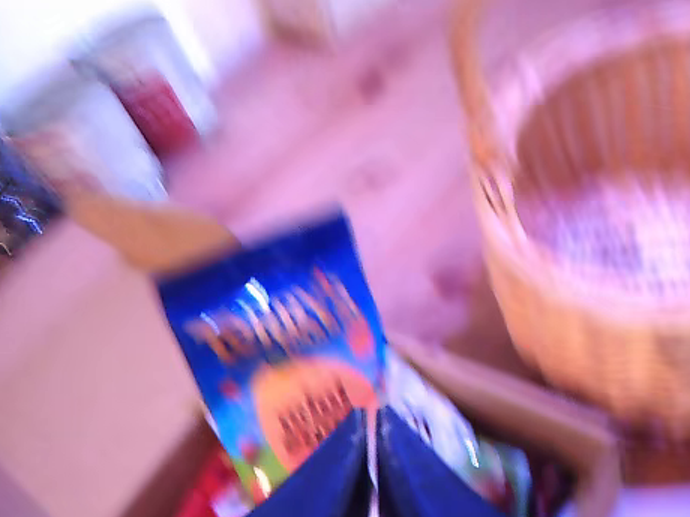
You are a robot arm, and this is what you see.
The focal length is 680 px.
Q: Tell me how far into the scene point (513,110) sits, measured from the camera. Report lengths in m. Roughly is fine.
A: Somewhere near 0.38m.
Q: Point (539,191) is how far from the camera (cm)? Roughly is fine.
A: The camera is 43cm from point (539,191).
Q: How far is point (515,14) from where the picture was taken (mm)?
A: 677mm or so.
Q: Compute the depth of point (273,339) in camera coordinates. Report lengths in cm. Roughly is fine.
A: Roughly 35cm.
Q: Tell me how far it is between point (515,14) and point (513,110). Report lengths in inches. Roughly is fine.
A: It's about 14in.
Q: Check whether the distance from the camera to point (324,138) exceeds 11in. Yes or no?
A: yes
